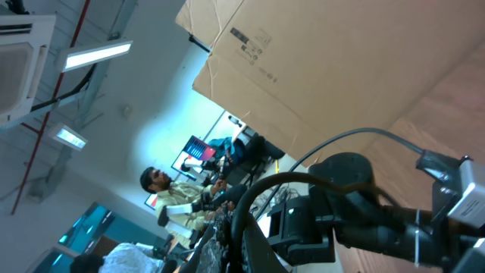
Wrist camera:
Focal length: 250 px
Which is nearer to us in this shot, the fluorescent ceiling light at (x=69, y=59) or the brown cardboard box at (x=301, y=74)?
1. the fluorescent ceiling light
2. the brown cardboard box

2.

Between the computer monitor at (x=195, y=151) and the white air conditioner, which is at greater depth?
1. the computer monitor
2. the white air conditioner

1.

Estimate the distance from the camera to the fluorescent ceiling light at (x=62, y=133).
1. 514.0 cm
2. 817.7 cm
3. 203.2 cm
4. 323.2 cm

4.

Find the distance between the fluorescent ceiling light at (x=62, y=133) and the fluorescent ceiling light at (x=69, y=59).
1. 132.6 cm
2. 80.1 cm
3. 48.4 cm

1.

